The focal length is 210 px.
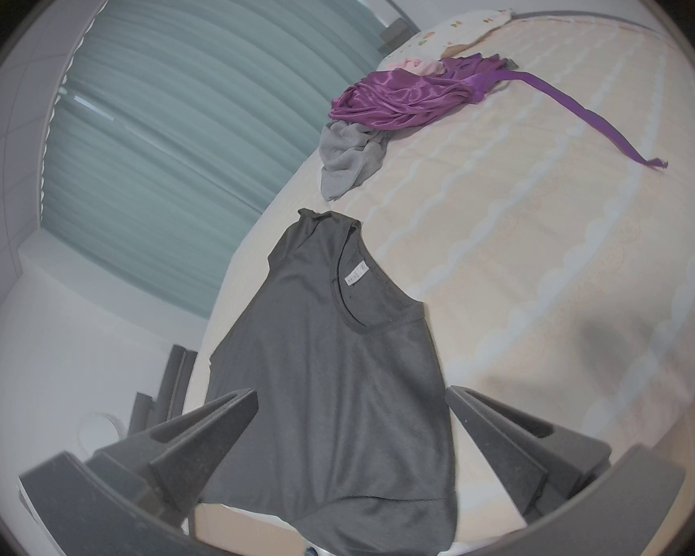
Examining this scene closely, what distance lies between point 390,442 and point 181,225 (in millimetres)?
2225

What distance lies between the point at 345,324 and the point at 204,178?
6.034ft

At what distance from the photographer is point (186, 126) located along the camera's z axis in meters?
1.082

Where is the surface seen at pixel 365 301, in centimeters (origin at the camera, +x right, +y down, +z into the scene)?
(1.9, 2.4, 21.3)

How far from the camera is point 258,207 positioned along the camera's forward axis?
1.623 m

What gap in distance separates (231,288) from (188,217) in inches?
51.79

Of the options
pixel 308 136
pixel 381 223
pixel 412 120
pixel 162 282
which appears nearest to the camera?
pixel 381 223

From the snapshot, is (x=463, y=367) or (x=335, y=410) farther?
(x=335, y=410)

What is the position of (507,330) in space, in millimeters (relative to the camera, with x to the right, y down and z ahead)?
(104, 32, 111)

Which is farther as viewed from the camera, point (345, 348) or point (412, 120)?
point (412, 120)

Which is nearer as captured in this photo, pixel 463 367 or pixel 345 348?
pixel 463 367

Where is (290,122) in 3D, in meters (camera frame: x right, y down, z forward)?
(-0.404, -1.118, 1.263)

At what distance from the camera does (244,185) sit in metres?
1.487

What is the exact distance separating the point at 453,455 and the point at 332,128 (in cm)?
50.8

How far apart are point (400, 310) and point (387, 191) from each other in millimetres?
196

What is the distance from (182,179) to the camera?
1331 mm

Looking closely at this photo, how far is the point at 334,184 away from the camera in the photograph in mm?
403

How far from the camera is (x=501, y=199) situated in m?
0.154

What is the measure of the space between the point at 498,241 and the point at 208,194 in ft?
6.403

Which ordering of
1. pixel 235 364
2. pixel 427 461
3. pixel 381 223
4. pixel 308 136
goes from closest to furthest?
pixel 427 461 → pixel 381 223 → pixel 235 364 → pixel 308 136

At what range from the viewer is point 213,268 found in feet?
6.364

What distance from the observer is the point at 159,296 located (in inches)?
79.80

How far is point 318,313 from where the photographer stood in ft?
0.855
